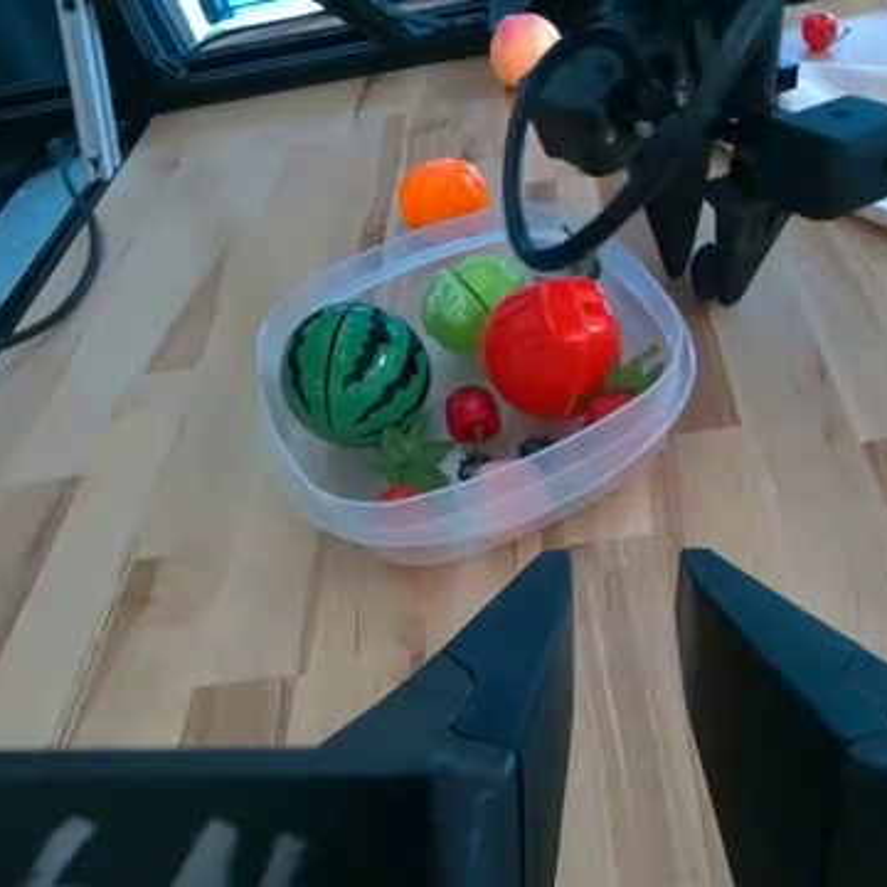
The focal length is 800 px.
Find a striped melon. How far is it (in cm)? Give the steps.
Location: (356, 358)
Endpoints: (303, 423), (405, 320)
Apparent size = √((405 - 303)² + (423 - 320)²) = 145 px
Actual size ≈ 5.6 cm
Depth = focal length × actual size / apparent size = 800 × 5.6 / 145 = 30.9 cm
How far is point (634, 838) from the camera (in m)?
0.228
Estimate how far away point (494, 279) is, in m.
0.341
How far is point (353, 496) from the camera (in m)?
0.327
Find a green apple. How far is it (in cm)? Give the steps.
Location: (464, 291)
Endpoints: (436, 338), (497, 257)
Apparent size = √((497 - 436)² + (338 - 257)²) = 101 px
Actual size ≈ 4.5 cm
Depth = focal length × actual size / apparent size = 800 × 4.5 / 101 = 35.6 cm
